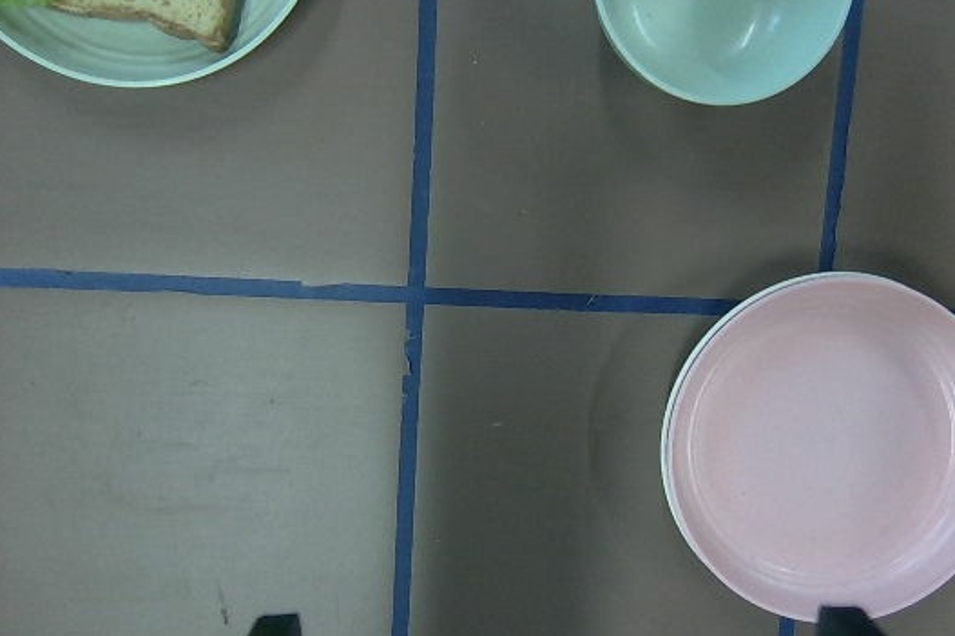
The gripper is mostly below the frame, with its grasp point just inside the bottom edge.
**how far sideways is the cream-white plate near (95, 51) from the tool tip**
0.221 m left

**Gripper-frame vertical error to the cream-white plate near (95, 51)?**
0.173 m up

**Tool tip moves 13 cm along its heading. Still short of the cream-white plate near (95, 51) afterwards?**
Yes

